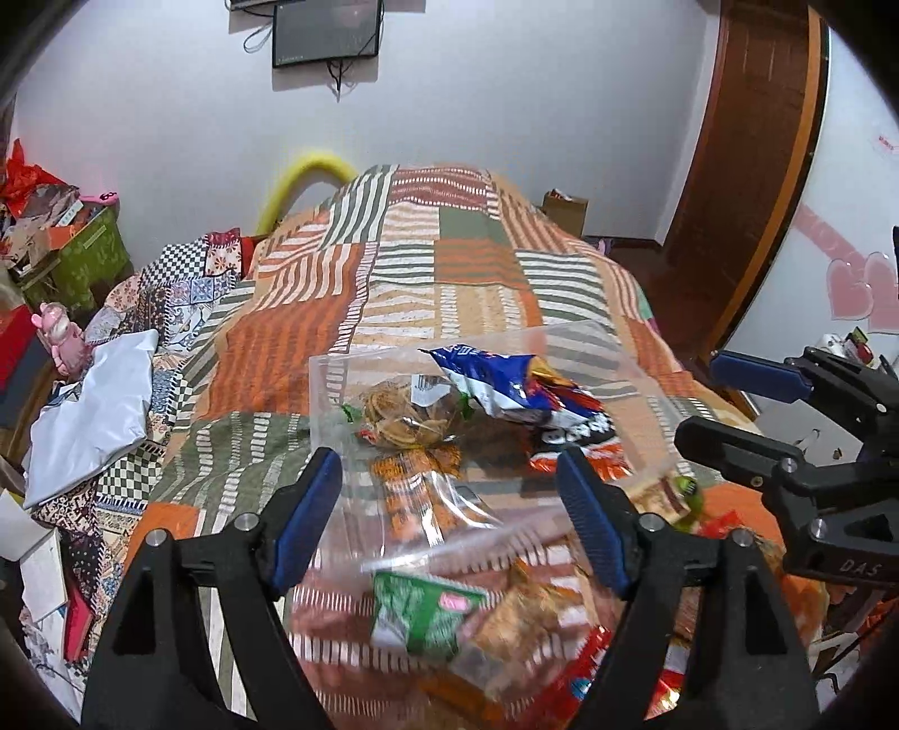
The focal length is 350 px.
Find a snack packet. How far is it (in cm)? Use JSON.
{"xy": [407, 411], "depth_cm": 24.4}
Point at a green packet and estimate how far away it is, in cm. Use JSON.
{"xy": [420, 612], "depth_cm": 14.0}
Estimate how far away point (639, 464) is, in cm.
27.1
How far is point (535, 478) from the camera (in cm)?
25.6
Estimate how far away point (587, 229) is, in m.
1.821
